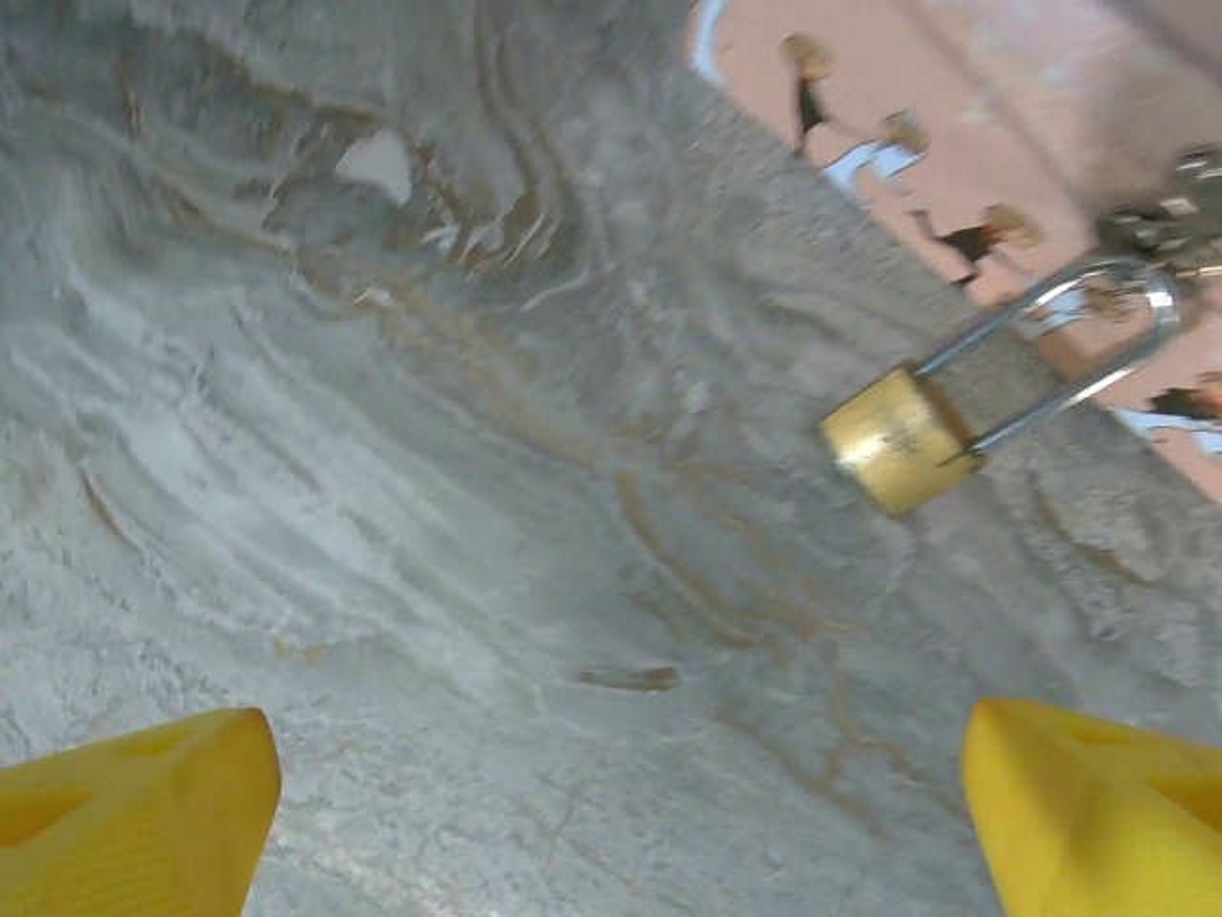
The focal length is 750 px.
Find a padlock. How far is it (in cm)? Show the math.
Location: (898, 438)
Edge pixels: (975, 325), (1038, 421)
Size in the image = sqrt((1038 - 975)^2 + (421 - 325)^2) = 115 px
Actual size: about 2.5 cm
Depth = focal length * actual size / size in the image = 750 * 2.5 / 115 = 16.3 cm
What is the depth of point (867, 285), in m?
0.196
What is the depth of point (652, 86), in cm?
20.3
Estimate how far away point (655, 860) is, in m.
0.174
